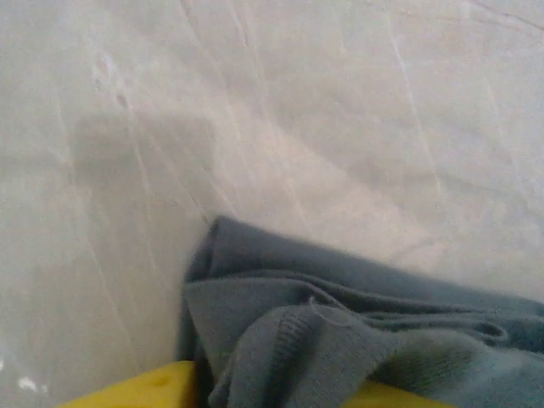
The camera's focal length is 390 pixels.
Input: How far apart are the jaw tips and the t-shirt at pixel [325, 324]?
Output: That's about 32mm.
